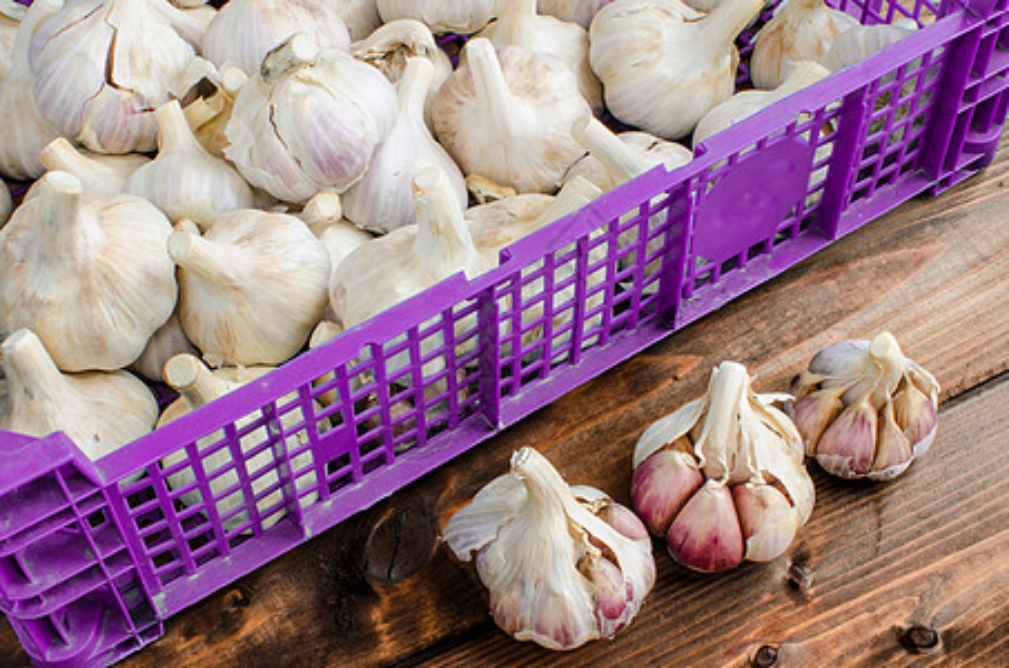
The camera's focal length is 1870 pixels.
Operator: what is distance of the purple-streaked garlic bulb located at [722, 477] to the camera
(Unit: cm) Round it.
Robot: Roughly 52 cm.
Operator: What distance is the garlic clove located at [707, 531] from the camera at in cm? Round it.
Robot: Roughly 52 cm.
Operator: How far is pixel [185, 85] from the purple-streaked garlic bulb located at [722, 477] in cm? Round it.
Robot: Roughly 21 cm.
